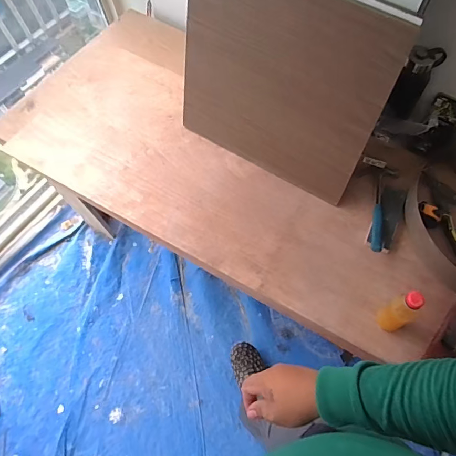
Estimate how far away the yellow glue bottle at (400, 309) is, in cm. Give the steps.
Edge pixels: (379, 327), (423, 295)
True size ≈ 10.4 cm
Size in pixels = √((423 - 379)² + (327 - 295)²) = 54 px
Focal length ≈ 370 px
Distance from the camera = focal length × true size / size in pixels = 370 × 10.4 / 54 = 71.3 cm
